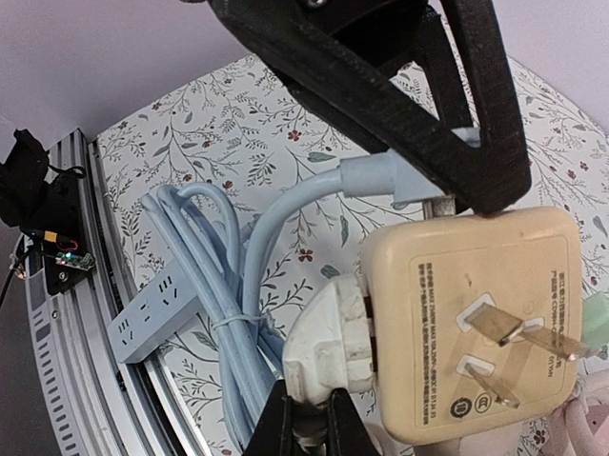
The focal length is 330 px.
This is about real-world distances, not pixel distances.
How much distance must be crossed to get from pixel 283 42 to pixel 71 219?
1.347 feet

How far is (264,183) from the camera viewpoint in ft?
1.19

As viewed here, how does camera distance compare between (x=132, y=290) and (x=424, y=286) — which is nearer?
(x=424, y=286)

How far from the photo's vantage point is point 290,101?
0.43 m

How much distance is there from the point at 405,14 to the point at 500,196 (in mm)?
75

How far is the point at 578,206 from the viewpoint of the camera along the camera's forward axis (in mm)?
308

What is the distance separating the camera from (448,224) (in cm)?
6.7

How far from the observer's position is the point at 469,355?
64 millimetres

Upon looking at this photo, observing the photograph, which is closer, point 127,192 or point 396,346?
point 396,346

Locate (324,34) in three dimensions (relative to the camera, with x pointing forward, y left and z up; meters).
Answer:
(0.062, -0.004, 0.042)

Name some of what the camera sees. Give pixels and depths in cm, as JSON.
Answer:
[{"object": "blue plug", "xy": [400, 175], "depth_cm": 8.0}, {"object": "white plug", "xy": [328, 346], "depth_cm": 7.8}]

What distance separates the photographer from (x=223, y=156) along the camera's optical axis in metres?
0.39

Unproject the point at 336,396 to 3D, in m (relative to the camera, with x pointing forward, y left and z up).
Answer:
(0.077, -0.008, -0.044)

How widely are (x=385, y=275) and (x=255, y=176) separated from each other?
31.5cm

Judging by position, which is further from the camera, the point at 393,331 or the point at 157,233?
the point at 157,233

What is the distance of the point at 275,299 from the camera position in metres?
0.29

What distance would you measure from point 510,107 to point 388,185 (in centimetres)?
3.7

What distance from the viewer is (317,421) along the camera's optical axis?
0.254 ft
